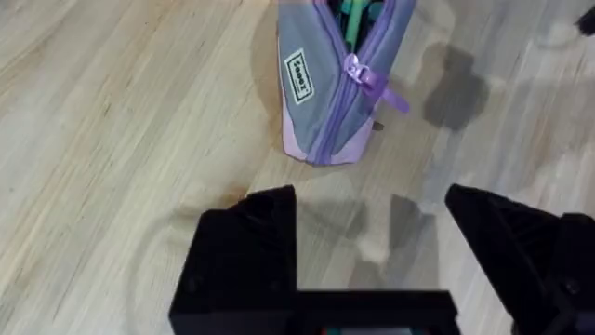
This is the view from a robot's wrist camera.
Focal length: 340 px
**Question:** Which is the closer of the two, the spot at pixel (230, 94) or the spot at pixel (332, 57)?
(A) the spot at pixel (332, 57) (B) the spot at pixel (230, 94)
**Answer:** A

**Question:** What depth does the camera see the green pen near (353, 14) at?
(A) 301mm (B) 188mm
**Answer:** A

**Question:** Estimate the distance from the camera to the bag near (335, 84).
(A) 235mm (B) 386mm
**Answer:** A

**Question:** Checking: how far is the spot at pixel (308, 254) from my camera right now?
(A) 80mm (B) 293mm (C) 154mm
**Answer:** B

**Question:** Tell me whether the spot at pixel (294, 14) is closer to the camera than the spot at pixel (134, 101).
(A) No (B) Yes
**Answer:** B

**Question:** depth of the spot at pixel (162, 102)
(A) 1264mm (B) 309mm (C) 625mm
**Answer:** B

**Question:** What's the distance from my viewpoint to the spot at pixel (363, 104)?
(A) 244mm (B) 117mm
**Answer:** A

